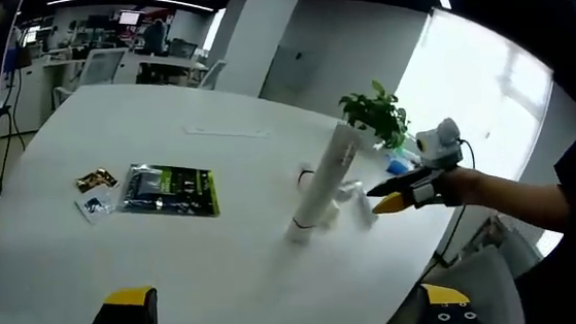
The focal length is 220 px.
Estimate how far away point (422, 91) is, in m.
2.05
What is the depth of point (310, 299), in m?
0.25
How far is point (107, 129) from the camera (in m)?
0.38
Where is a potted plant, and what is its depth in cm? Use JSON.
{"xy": [376, 116], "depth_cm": 98.5}
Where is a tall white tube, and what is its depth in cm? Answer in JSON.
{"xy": [343, 143], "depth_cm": 25.2}
